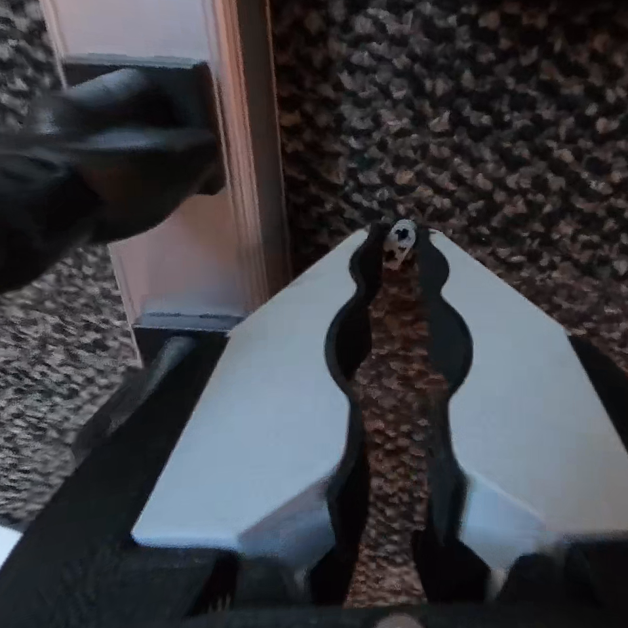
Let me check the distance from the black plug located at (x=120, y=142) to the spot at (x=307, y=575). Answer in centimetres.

7.1 cm

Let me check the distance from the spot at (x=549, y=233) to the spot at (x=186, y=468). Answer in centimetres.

11.0 cm

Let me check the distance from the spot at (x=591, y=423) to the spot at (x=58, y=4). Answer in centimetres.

12.5 cm

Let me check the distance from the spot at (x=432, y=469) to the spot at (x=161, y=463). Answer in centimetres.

14.5 cm

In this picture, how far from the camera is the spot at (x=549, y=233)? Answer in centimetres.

13.6 cm

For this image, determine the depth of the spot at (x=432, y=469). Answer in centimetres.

20.1 cm

